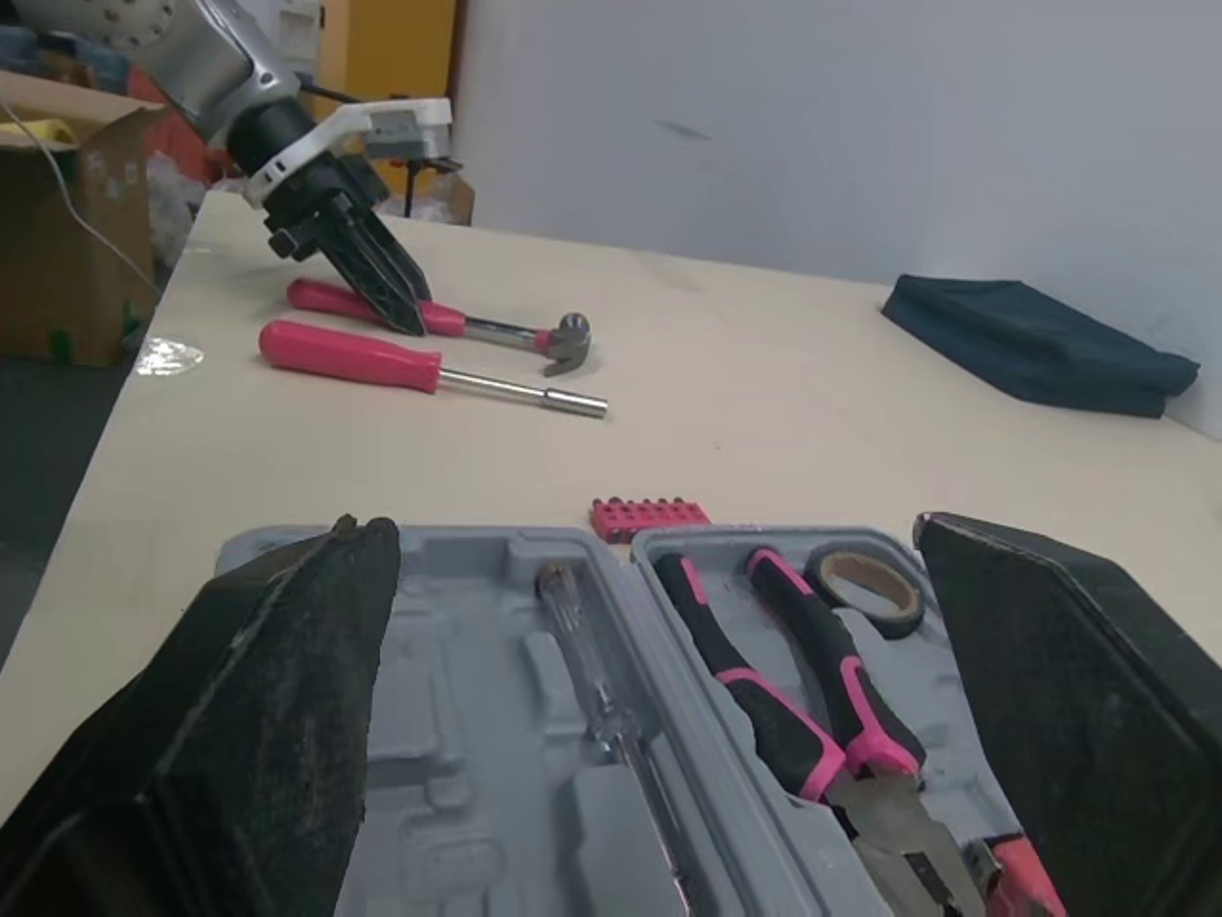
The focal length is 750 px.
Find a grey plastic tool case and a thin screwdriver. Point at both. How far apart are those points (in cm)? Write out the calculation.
Grey plastic tool case: pixel (499, 812), depth ≈ 17.5 cm
Thin screwdriver: pixel (291, 344), depth ≈ 36.4 cm
Difference in the image plane ≈ 19.1 cm
Depth difference = 36.4 − 17.5 = 18.9 cm
Total distance = √(difference in the image plane² + depth difference²) = √(19.1² + 18.9²) = 26.9 cm
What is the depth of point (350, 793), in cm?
7.6
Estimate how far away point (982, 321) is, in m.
0.675
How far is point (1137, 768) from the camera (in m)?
0.061
